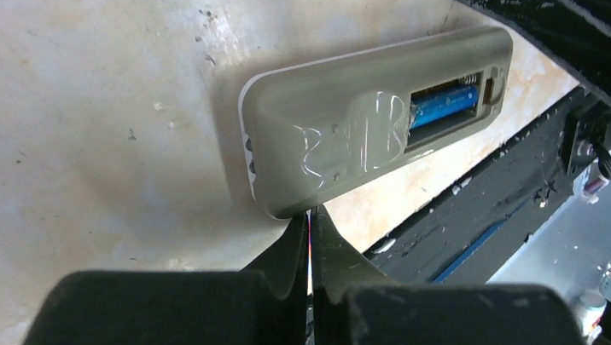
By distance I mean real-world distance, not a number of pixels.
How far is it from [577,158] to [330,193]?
0.267m

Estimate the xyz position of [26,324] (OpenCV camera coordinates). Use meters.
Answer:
(-0.080, 0.044, 0.106)

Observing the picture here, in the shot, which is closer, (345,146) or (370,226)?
(345,146)

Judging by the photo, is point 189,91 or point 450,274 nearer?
point 189,91

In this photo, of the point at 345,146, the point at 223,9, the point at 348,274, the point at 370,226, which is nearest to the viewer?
the point at 348,274

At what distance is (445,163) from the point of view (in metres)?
0.202

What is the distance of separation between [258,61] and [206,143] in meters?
0.031

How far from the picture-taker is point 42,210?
0.097 metres

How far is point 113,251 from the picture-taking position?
113 millimetres

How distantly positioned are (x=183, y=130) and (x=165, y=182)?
0.017 m

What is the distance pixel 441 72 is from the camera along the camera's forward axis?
13.7 centimetres

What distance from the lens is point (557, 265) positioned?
405 mm

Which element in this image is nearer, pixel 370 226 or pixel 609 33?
pixel 609 33

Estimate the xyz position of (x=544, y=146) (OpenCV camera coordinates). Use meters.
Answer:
(0.176, -0.019, 0.266)

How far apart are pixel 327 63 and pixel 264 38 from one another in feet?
0.068

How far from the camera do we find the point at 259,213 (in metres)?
0.140

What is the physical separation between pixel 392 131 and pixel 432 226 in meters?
0.106

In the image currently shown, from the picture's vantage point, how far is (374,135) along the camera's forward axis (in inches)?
5.09

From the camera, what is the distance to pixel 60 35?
0.085m

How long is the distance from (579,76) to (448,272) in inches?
5.99

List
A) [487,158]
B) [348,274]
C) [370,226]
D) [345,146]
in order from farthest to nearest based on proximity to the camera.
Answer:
[487,158]
[370,226]
[345,146]
[348,274]

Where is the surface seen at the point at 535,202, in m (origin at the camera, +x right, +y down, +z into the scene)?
(0.183, 0.024, 0.288)

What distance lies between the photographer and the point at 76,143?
0.095m
